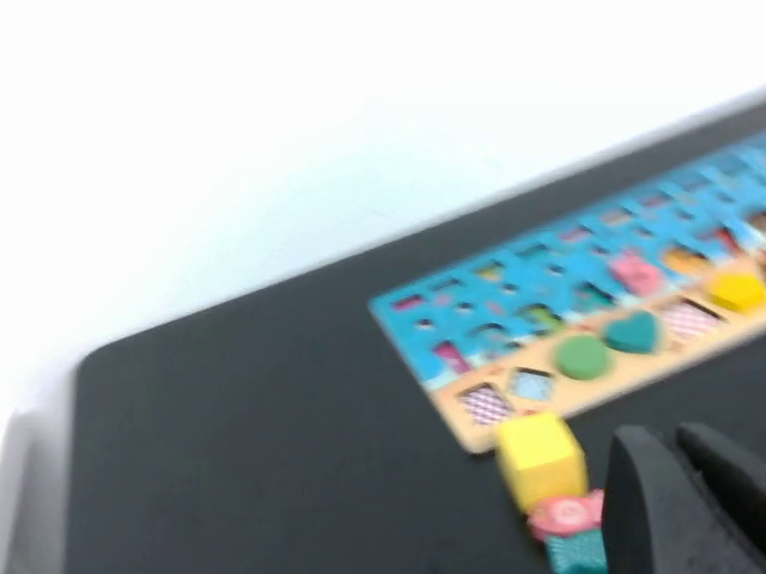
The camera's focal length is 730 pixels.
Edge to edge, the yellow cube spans five centimetres.
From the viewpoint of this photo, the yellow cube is thirty-nine centimetres away.
